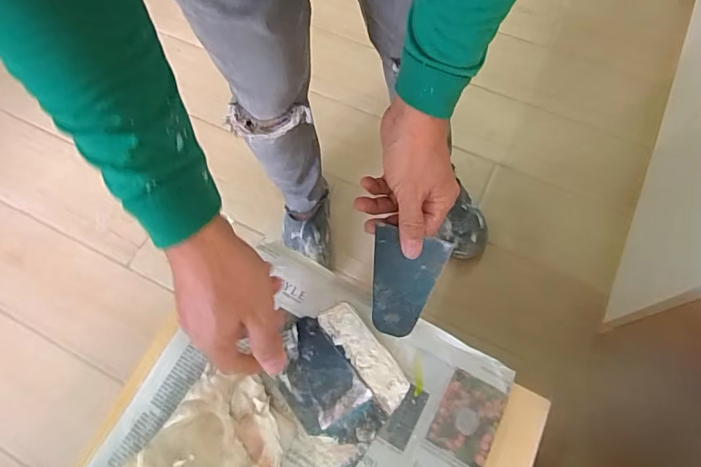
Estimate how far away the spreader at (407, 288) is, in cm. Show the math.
Edges: (394, 225), (394, 337)
True span ≈ 10.7 cm
Span in pixels = 337 − 225 = 112 px
Focal length ≈ 470 px
Distance from the camera = focal length × true span / span in pixels = 470 × 10.7 / 112 = 44.9 cm
